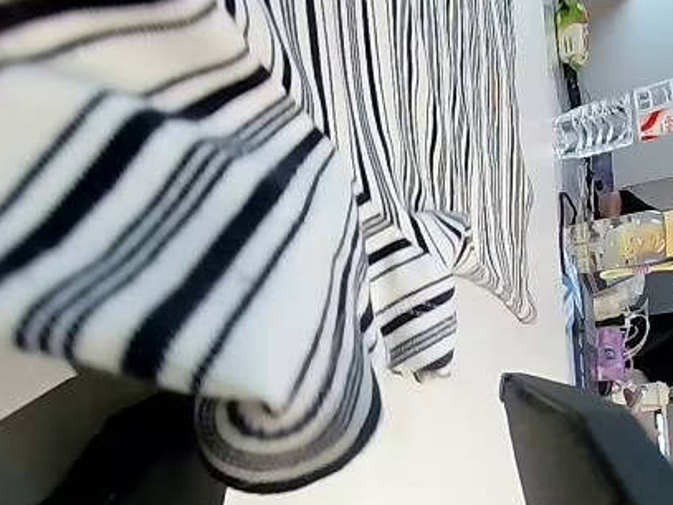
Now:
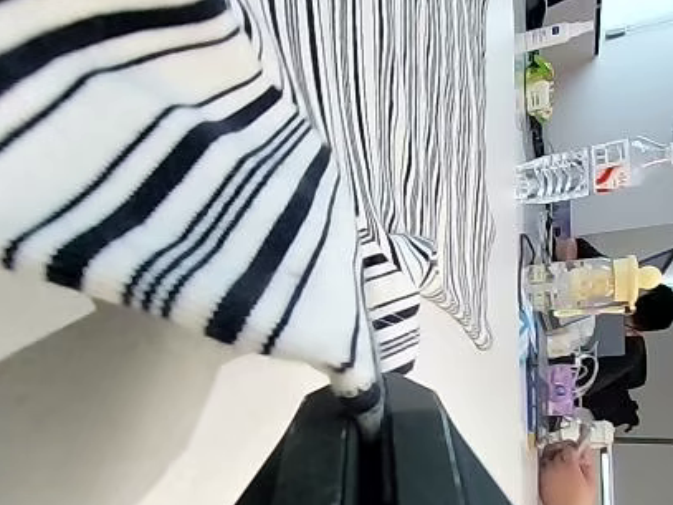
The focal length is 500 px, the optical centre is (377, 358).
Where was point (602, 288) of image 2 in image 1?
[653, 244]
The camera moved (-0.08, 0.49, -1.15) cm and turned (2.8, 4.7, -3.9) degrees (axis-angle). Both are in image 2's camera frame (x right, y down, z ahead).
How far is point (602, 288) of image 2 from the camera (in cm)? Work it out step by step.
Match in image 1: (653, 244)
Lens distortion: small
With the camera's turn undone = (653, 244) rotated by (-2.8, -4.7, 3.9) degrees = (605, 290)
Disparity in x = 605 − 602 = 3 px, too small to triangulate
Estimated depth ≈ 77.8 cm
